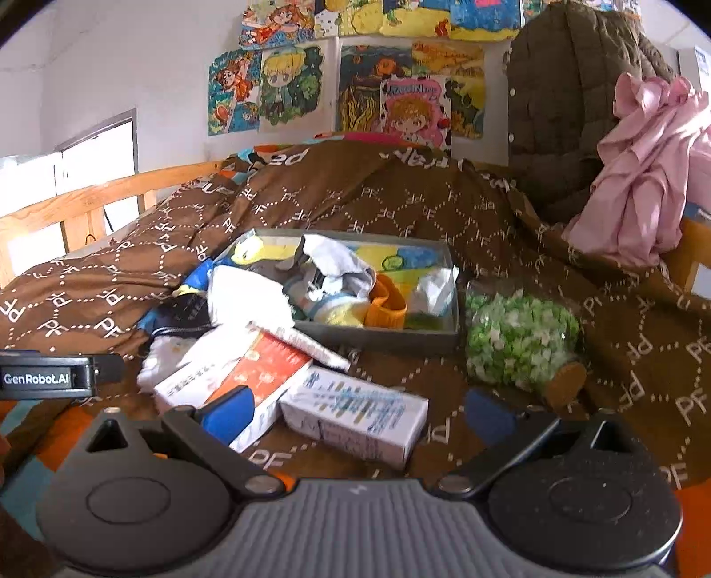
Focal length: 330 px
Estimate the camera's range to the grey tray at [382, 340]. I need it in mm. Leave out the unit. 349
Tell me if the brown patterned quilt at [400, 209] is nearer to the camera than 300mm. No.
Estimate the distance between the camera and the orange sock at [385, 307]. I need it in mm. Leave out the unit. 385
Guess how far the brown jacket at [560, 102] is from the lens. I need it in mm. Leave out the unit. 567
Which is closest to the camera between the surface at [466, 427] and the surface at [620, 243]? surface at [466, 427]
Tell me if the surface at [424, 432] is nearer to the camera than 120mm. No.
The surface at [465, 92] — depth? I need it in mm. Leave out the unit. 935
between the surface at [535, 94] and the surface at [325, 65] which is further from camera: surface at [325, 65]
